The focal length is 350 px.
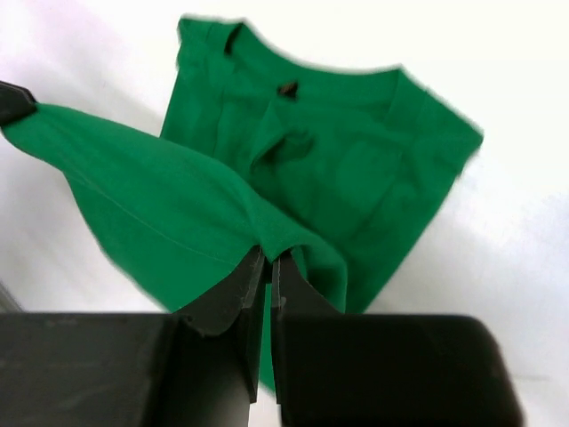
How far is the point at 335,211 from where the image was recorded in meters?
0.248

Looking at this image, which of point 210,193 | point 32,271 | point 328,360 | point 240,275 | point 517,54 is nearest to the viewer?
point 328,360

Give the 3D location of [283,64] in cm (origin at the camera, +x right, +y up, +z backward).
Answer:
(-0.1, 11.8, -26.5)

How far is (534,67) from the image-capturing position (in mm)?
203

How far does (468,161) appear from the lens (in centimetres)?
22.0

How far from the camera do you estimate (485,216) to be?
0.716 ft

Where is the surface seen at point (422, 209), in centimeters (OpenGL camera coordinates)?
(9.1, 0.6, -23.0)

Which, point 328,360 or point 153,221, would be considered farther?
point 153,221

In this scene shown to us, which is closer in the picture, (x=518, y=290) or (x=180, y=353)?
(x=180, y=353)

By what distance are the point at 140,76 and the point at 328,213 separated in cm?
22.2

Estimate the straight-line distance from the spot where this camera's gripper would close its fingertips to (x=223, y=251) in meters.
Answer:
0.028

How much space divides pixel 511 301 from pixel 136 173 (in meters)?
0.234

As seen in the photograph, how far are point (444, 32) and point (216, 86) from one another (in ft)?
0.565

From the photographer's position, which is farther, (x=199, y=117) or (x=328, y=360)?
(x=199, y=117)

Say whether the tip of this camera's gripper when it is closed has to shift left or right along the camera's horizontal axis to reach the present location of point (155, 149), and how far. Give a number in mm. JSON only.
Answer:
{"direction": "left", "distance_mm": 60}

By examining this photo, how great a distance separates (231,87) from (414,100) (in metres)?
0.139

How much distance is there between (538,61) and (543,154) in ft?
0.177

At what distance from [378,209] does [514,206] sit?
82mm

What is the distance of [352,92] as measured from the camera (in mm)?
246

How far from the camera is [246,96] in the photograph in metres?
0.274

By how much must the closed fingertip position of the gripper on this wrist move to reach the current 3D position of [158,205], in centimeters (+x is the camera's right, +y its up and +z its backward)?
(-5.8, 2.4, -2.7)

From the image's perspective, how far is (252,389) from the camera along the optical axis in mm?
99

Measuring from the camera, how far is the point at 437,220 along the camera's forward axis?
9.03 inches

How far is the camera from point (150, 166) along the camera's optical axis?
17.4 centimetres

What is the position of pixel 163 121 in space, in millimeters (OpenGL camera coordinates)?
(-110, 88, -313)

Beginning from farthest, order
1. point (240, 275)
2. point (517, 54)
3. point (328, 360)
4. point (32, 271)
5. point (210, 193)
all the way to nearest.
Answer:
1. point (32, 271)
2. point (517, 54)
3. point (210, 193)
4. point (240, 275)
5. point (328, 360)

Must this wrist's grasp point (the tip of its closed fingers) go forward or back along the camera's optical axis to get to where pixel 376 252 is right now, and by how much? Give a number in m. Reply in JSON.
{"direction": "forward", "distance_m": 0.093}
